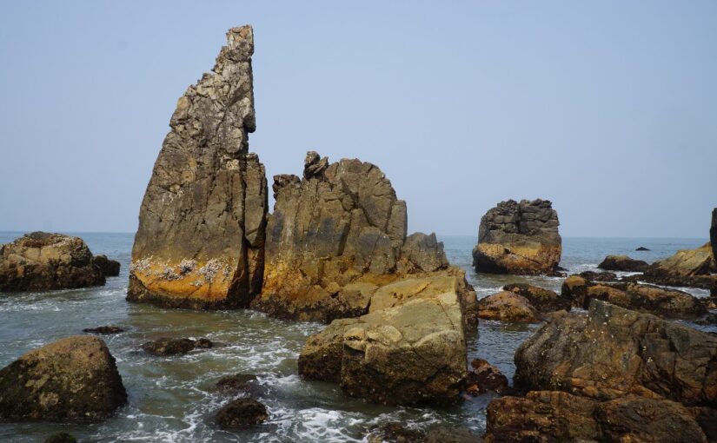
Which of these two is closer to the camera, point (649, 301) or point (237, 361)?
point (237, 361)

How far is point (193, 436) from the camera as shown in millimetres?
11281

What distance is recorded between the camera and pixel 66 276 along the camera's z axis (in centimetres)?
3528

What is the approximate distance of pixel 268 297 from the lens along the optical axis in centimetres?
2764

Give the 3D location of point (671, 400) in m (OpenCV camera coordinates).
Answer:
(7.10, 4.07, 11.11)

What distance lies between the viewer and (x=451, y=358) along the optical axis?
13.2 metres

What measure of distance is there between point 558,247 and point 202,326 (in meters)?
45.2

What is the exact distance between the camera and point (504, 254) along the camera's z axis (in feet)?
183

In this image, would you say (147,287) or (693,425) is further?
(147,287)

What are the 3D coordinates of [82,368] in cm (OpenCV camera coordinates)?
(-719, 383, 1275)

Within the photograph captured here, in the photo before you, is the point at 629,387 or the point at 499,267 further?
the point at 499,267

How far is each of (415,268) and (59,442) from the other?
19.5m

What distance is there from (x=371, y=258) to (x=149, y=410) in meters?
15.8

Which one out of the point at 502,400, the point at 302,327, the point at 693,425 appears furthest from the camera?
the point at 302,327

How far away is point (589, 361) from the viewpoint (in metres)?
12.9

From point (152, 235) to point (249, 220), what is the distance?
5.79 meters

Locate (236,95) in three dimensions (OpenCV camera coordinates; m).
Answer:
(-7.59, -7.89, 30.56)

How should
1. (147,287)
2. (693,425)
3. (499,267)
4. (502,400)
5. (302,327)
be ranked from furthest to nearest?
1. (499,267)
2. (147,287)
3. (302,327)
4. (502,400)
5. (693,425)

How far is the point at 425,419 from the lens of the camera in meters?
12.4

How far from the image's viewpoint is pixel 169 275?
27.9m

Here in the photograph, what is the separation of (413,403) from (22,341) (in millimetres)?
16193

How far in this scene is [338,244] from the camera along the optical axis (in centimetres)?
2756

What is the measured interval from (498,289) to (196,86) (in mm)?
27122
